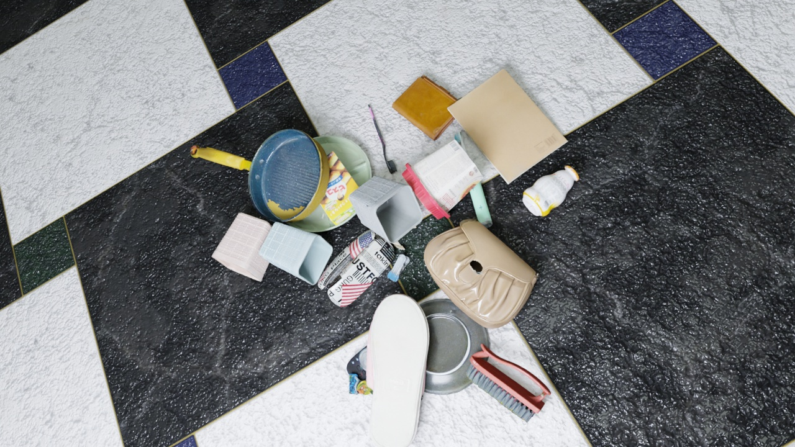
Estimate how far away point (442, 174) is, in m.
1.061
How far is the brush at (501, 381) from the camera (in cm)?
98.8
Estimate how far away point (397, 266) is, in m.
1.126
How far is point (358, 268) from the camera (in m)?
1.113
